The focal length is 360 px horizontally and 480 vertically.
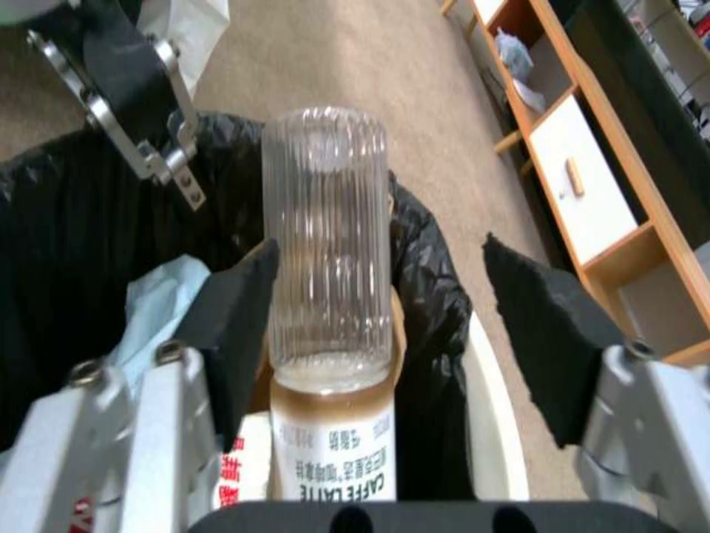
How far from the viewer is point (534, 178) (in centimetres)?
172.0

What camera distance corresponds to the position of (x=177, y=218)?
21.7 cm

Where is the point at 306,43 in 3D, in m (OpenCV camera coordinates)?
(-0.142, -0.489, 1.048)

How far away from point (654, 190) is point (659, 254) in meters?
0.196

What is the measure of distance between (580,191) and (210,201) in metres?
1.358

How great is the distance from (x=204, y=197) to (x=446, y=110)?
139.8 cm

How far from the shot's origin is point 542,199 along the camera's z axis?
65.44 inches

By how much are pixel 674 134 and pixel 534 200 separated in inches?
19.65

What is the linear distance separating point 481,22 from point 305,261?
1886 millimetres

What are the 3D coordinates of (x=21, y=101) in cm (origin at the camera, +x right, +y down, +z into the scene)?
(-49.5, -18.3, 53.2)

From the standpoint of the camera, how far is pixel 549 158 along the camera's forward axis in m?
1.358

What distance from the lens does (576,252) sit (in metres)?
1.227

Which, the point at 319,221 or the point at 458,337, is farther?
the point at 458,337

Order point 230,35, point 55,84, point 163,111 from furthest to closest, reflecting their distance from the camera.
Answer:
point 230,35, point 55,84, point 163,111

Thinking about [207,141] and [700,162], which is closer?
[207,141]

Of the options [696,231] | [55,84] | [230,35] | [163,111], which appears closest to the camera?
[163,111]

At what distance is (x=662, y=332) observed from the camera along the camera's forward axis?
4.066 feet

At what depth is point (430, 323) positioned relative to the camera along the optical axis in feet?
0.725

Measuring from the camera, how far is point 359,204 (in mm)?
120

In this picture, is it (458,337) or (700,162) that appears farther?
(700,162)

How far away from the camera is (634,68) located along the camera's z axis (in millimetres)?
1459

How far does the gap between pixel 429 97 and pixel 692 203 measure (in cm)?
96.2

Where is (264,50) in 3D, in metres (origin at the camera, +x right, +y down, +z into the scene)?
(-0.233, -0.414, 0.918)
